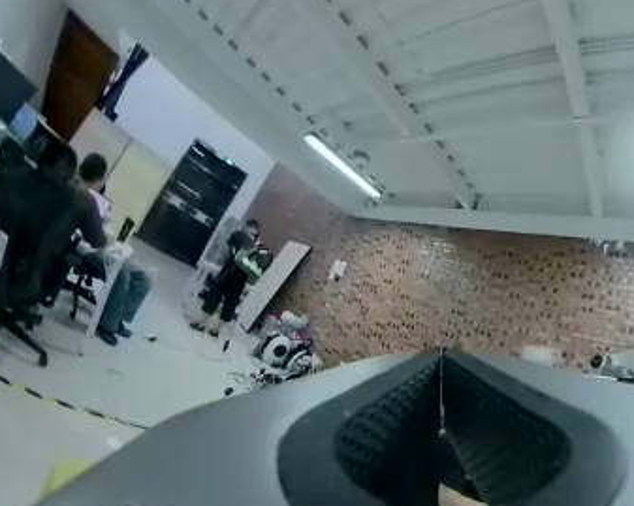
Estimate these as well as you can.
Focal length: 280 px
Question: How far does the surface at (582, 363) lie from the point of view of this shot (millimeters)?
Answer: about 1549 millimeters

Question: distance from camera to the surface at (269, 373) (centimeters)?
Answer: about 334.4 centimeters

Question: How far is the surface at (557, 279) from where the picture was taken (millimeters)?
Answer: about 1928 millimeters

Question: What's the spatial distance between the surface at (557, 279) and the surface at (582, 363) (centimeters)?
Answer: about 79.2 centimeters

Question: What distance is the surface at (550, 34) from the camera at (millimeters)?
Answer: about 929 millimeters

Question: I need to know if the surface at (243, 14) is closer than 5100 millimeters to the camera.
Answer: yes

